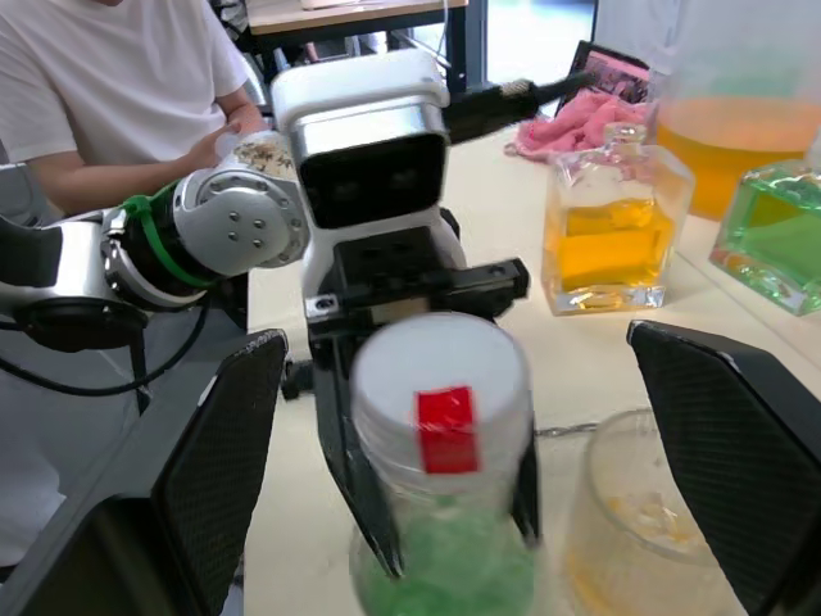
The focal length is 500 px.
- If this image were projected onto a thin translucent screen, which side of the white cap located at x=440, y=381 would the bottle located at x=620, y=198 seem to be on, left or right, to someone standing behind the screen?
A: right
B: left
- B
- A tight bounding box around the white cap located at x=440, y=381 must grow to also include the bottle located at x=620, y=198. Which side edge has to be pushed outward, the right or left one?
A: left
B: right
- B
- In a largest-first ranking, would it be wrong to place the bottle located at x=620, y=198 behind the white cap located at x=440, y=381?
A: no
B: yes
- B
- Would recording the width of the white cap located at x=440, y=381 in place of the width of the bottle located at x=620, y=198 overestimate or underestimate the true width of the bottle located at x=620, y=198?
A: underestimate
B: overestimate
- A
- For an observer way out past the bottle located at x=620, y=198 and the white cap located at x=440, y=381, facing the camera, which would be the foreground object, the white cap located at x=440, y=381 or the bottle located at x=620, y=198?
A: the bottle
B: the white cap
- A
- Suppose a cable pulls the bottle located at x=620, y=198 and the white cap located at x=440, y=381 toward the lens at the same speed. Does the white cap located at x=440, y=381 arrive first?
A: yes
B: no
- A
